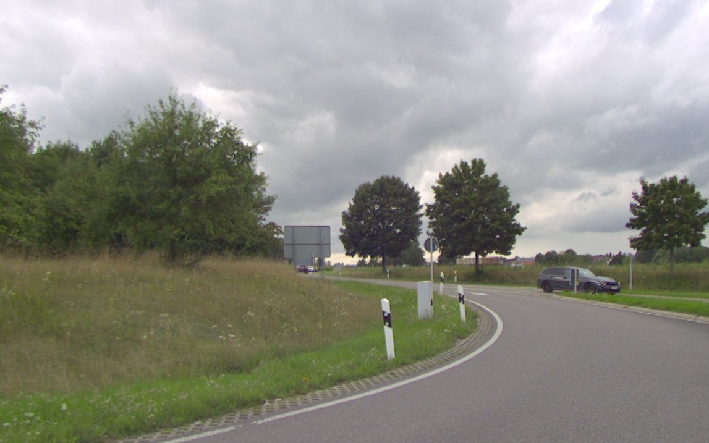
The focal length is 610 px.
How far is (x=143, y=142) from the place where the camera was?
22632 mm

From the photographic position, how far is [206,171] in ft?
74.2

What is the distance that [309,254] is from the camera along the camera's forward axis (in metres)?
43.2

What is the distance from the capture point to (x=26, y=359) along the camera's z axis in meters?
9.71

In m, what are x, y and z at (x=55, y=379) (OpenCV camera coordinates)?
(-4.34, 2.20, 8.56)

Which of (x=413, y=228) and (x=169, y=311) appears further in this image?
(x=413, y=228)

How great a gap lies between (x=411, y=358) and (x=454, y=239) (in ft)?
152

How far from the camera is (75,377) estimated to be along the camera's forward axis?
9.37 m

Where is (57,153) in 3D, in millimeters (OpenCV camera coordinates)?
(-23510, -5164, 47923)

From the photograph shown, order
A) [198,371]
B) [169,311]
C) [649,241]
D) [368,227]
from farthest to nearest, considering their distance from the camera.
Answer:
1. [368,227]
2. [649,241]
3. [169,311]
4. [198,371]

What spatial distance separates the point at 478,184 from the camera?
56.3 metres

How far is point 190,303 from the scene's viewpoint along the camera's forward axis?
49.3 feet

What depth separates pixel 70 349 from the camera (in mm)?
10702

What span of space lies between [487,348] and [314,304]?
26.3 ft

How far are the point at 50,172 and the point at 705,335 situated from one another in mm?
40052

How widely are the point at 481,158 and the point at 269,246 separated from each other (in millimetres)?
25432

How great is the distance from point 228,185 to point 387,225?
4756 cm

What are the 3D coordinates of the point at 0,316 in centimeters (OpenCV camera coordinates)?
(-639, 164, 1067)

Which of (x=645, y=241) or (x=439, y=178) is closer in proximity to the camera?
(x=645, y=241)

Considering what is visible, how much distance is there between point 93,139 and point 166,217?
3248 centimetres

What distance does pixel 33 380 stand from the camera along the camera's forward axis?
832 cm

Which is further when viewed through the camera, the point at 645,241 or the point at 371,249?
the point at 371,249

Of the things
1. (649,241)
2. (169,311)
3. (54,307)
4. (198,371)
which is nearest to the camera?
(198,371)
